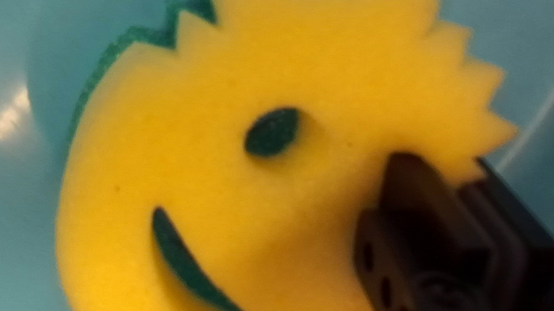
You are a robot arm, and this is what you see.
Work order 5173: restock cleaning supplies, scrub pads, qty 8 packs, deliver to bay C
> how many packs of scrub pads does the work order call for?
8 packs
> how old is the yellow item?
Can't tell from a photo.
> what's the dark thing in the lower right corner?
It looks like part of the robot's black gripper.
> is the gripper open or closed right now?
I can't tell for sure, since only the dark gripper part at the lower right is in view.
> Where along the depth axis is the point at <249, 116>, counting from the camera? A rough figure will do.
around 143mm
